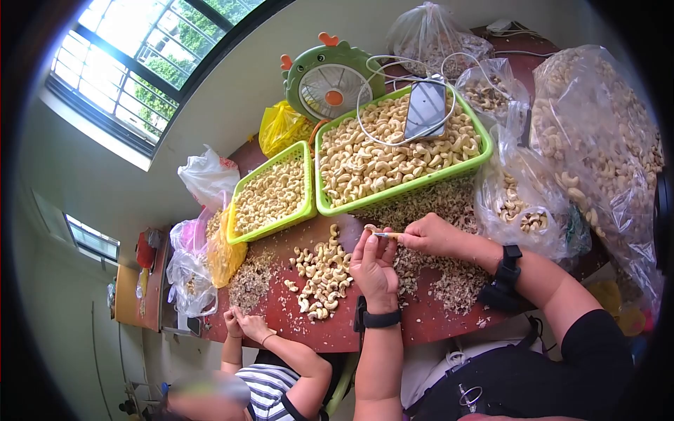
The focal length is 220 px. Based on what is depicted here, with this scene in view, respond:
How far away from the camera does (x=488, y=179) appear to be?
11.90 inches

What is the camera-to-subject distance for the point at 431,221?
304mm

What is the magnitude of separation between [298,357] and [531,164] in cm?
58.9

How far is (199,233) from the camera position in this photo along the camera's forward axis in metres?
0.819

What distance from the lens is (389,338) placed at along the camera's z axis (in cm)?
30.3

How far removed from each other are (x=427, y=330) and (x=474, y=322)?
0.278 ft

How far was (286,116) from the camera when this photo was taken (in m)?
0.612

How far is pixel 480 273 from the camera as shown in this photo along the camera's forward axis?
11.95 inches

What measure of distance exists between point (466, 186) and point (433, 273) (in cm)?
16.6

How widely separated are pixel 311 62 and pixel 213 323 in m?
0.889

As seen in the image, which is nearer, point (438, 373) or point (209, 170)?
point (438, 373)

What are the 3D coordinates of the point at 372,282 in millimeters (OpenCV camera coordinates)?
(46, 94, 319)

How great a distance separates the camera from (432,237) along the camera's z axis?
29.6 centimetres

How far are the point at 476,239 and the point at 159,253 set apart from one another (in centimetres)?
224.9

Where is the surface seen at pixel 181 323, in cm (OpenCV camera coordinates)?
(-134.2, 85.3, 126.5)

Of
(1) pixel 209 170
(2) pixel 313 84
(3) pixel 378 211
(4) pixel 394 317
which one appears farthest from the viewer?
(1) pixel 209 170

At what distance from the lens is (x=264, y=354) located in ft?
1.798

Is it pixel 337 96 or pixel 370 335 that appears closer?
pixel 370 335

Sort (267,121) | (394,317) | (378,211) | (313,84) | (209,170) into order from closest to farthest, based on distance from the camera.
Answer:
(394,317), (378,211), (313,84), (267,121), (209,170)

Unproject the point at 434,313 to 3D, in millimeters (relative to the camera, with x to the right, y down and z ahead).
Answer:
(158, 160, 327)

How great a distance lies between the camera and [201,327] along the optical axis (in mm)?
657

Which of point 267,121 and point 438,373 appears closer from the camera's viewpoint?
point 438,373

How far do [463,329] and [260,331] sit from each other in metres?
0.425
